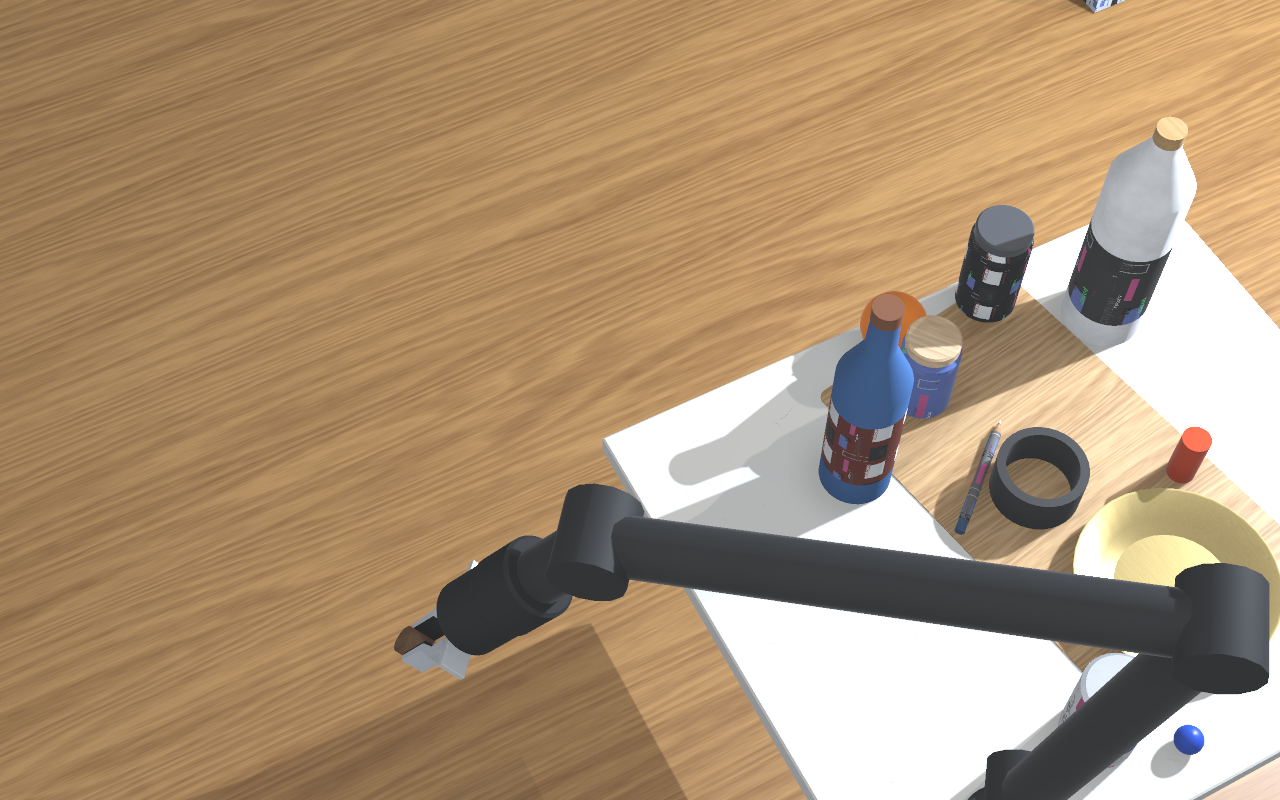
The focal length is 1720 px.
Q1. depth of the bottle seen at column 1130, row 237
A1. 1.75 meters or so.

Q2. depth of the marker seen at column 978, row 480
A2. 1.80 meters or so.

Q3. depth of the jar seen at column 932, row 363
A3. 1.76 meters or so.

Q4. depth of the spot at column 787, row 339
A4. 2.81 meters or so.

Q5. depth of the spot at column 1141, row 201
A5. 1.71 meters or so.

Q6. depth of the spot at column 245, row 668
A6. 2.50 meters or so.

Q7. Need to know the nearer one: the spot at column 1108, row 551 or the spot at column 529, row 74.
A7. The spot at column 1108, row 551 is closer to the camera.

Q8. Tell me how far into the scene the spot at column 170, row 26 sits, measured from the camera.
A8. I'd estimate 3.19 meters.

